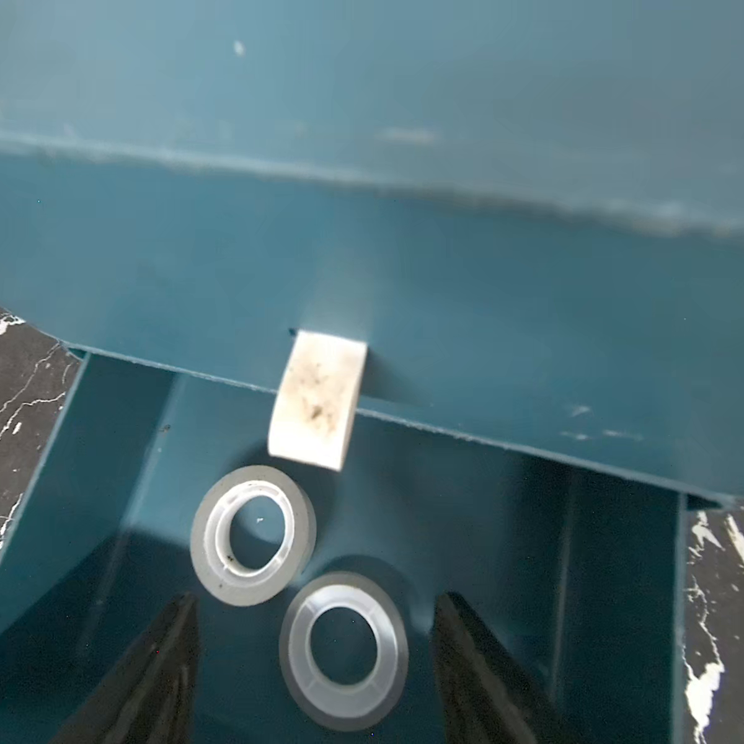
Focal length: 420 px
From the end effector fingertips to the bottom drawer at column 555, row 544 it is 11.3cm.
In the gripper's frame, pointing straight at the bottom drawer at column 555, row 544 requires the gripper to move down.
